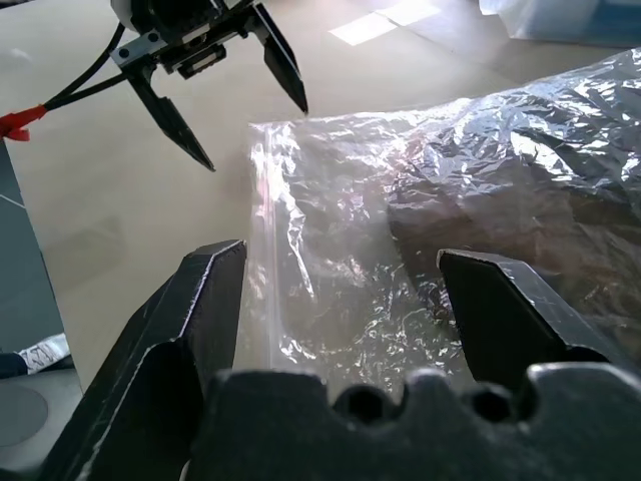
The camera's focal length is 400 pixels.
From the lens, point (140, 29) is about 0.215 meters away.
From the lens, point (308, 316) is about 0.194 meters away.
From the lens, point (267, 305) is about 0.201 meters away.
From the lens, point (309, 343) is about 0.185 meters away.
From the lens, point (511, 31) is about 0.353 meters away.
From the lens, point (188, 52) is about 0.237 meters away.
